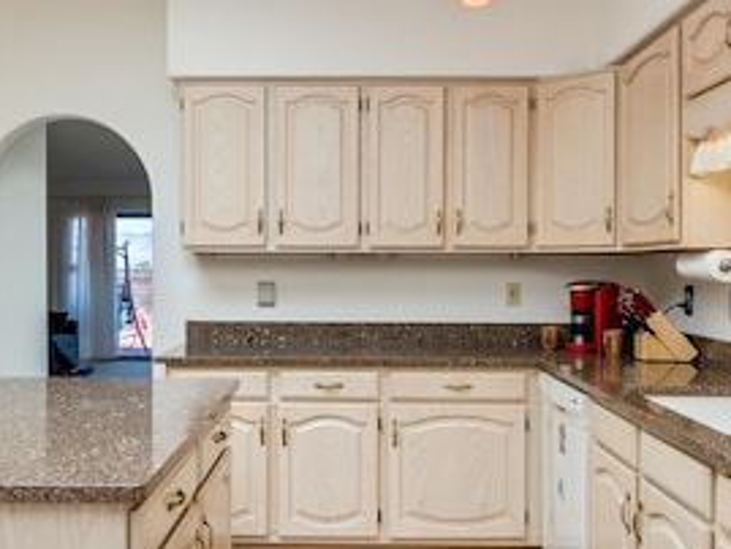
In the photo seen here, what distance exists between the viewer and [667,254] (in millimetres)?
3336

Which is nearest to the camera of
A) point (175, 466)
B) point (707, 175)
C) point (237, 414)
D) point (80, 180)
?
point (175, 466)

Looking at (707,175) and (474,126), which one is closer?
(707,175)

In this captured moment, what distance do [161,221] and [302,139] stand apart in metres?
0.88

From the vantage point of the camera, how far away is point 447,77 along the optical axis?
330 cm

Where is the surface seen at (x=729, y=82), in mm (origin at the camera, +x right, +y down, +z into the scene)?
(1107, -586, 2273)

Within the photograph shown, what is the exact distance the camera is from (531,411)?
308cm

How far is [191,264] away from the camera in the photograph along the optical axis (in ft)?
11.8

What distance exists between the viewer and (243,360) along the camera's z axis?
10.0 feet

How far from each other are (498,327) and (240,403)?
1314 millimetres

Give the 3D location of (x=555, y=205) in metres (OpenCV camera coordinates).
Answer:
(0.82, -0.30, 3.22)

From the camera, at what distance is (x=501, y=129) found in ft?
10.9

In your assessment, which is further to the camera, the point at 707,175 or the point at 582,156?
the point at 582,156

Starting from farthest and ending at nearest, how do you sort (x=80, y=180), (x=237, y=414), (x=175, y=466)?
(x=80, y=180) > (x=237, y=414) > (x=175, y=466)

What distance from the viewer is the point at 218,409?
196 cm

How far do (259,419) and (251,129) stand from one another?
4.23 ft

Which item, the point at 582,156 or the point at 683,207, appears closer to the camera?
the point at 683,207

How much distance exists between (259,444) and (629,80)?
2.13 meters

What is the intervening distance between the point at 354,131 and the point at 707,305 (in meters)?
1.64

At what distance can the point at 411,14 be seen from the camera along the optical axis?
330 cm

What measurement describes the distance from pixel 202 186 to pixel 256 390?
951 mm

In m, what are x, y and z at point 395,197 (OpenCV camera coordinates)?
(0.13, -0.35, 3.29)

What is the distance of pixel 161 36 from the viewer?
3651 mm
